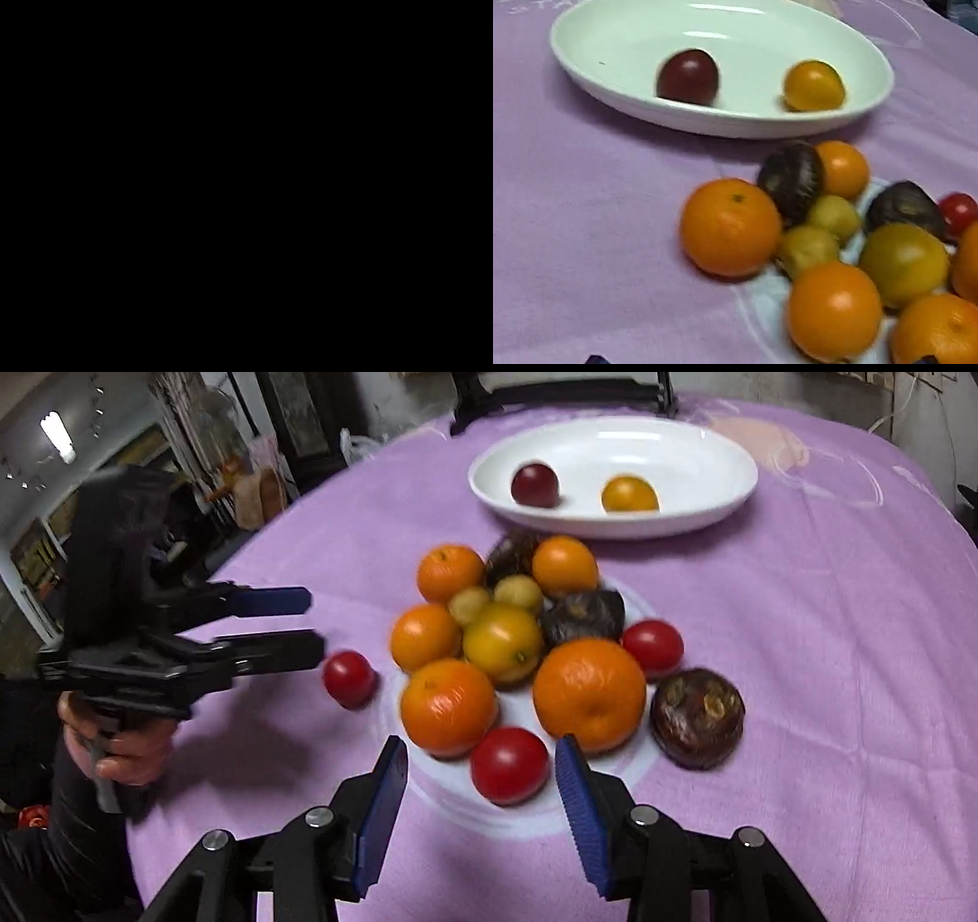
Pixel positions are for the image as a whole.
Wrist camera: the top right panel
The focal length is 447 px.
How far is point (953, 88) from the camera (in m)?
0.39
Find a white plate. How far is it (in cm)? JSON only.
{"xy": [616, 20], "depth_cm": 32.6}
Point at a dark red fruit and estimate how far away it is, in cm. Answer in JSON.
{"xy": [688, 74], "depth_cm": 23.4}
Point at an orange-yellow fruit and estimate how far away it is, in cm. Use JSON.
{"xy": [814, 86], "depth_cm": 26.1}
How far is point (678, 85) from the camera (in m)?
0.23
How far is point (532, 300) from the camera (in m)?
0.16
